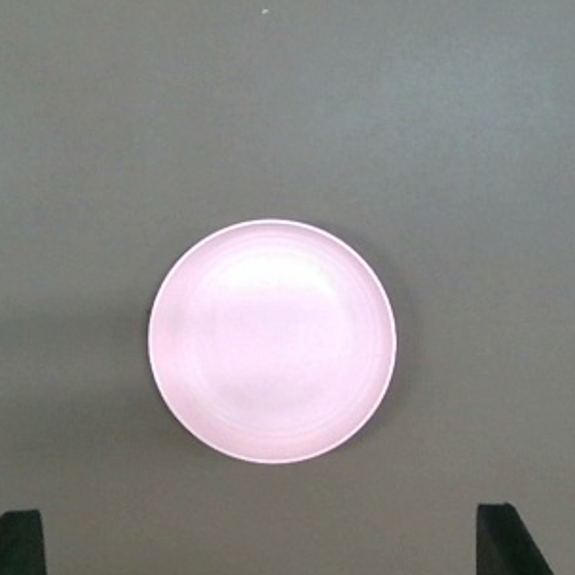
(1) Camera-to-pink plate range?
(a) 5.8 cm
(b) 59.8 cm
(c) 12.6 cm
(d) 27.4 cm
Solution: (b)
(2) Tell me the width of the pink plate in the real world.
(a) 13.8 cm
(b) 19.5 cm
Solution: (b)
